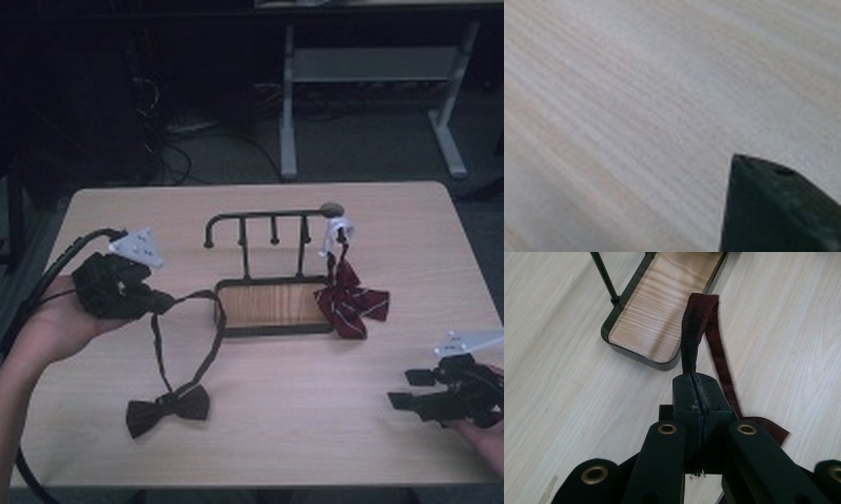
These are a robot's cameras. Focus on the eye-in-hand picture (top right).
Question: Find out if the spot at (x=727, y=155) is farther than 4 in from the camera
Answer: Yes

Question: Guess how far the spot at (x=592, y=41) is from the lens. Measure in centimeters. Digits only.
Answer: 15.9

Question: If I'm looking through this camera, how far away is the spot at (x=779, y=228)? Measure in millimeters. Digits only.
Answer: 83

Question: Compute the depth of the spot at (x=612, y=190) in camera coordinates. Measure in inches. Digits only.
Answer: 5.4

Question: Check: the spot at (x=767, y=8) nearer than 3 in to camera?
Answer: No

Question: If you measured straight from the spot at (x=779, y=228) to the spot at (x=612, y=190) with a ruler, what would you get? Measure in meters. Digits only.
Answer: 0.062

